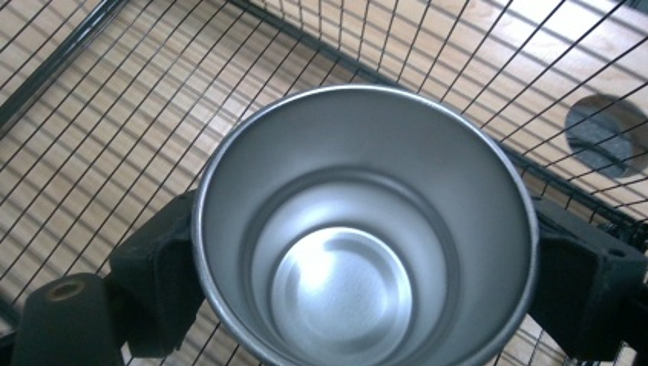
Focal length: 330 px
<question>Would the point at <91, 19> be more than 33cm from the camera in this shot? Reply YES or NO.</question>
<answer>NO</answer>
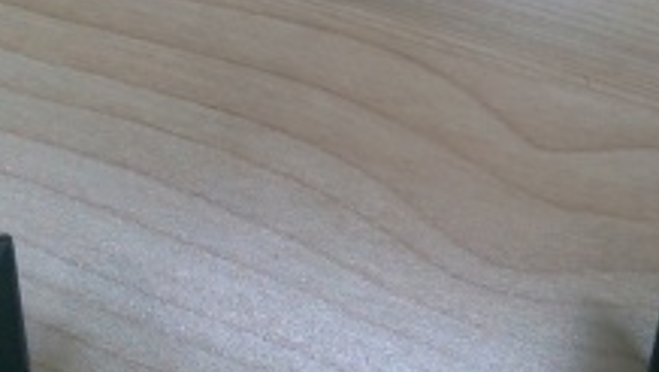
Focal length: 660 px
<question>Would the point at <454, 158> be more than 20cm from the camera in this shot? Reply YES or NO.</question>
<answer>NO</answer>
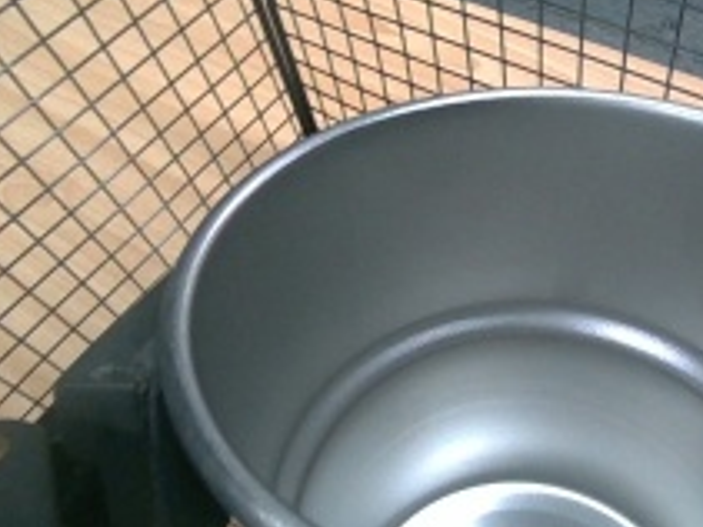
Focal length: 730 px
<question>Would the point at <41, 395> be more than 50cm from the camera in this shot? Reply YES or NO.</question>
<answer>NO</answer>
